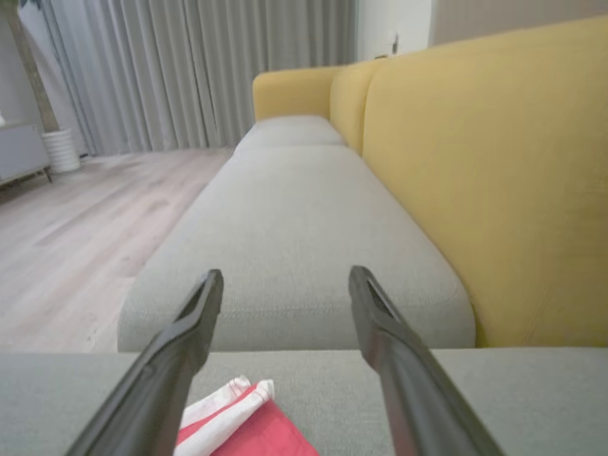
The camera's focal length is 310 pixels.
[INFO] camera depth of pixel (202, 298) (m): 0.09
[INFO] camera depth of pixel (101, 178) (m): 2.43
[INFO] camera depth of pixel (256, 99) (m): 2.50
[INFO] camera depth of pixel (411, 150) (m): 0.80
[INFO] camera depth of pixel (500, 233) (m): 0.45
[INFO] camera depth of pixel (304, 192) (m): 0.79
